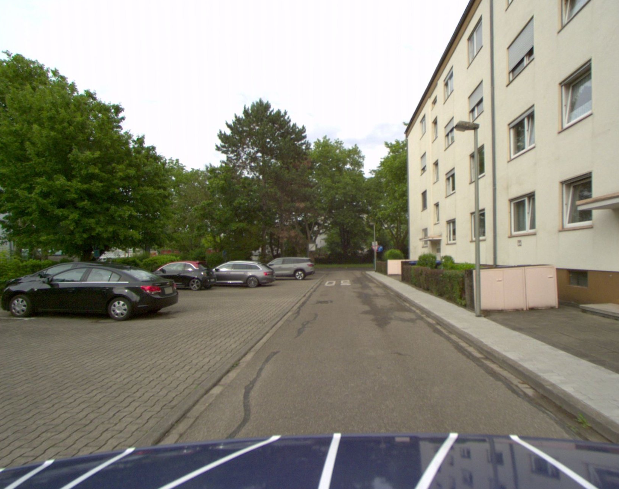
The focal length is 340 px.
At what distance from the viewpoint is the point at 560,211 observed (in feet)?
30.0

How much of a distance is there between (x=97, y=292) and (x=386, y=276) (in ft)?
61.5

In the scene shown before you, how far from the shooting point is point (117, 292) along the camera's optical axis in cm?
955

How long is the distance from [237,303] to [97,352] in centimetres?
660

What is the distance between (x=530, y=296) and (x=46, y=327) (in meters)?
12.1

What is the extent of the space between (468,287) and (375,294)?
634cm

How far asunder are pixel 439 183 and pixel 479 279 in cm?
1530

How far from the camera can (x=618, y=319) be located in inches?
248

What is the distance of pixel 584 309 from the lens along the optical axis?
8.16 m

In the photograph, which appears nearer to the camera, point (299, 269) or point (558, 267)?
point (558, 267)

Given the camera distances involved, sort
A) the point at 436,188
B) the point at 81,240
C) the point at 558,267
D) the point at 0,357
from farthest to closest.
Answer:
1. the point at 436,188
2. the point at 81,240
3. the point at 558,267
4. the point at 0,357

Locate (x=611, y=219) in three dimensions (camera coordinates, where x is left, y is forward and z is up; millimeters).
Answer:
(-6836, 7254, 560)

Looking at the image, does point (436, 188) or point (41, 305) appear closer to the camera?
point (41, 305)

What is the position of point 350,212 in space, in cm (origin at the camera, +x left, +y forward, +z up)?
(-629, 5036, 463)

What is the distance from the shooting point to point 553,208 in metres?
9.44

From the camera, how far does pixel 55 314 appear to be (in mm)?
9729

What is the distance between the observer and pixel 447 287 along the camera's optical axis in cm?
1031

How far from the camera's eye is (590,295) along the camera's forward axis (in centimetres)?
795

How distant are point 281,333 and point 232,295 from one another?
8.89 meters

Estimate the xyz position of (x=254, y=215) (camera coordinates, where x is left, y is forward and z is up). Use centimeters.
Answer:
(489, 3232, 262)

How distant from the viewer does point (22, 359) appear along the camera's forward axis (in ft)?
21.1

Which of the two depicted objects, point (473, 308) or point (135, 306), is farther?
point (135, 306)

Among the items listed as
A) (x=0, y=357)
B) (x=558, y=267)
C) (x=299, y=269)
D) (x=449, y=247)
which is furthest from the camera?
(x=299, y=269)
